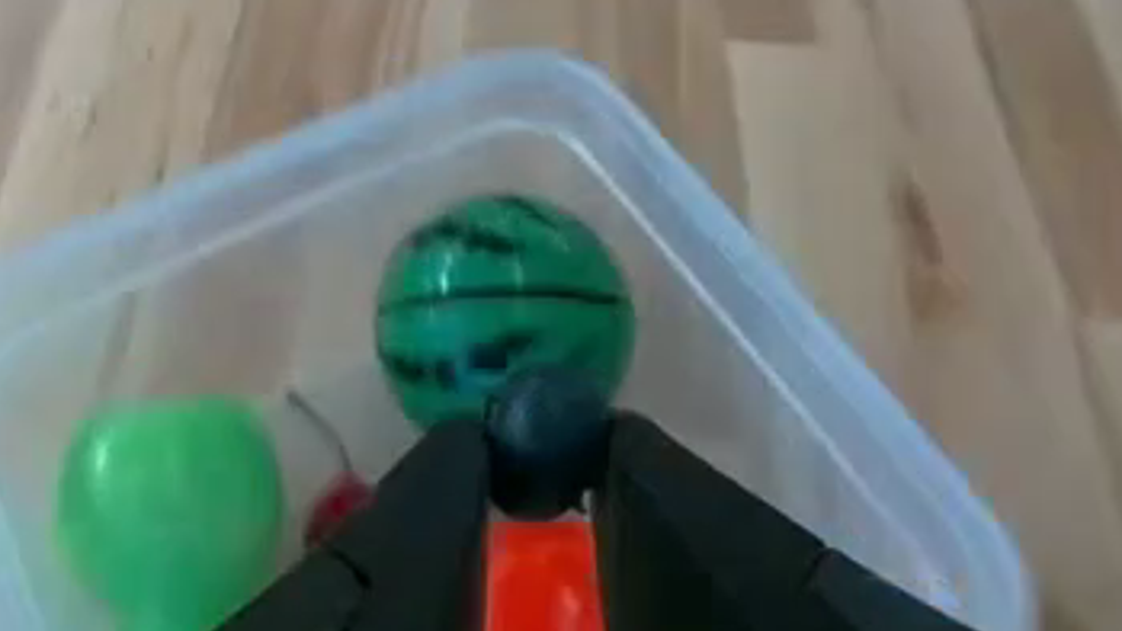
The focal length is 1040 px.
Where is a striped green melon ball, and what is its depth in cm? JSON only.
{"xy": [504, 305], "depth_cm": 21.7}
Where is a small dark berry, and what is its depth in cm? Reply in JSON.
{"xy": [543, 430], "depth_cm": 10.1}
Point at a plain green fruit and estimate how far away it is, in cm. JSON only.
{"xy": [171, 514], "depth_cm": 20.7}
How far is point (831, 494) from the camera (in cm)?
26.6
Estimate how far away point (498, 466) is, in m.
0.103
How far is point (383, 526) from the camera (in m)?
0.078
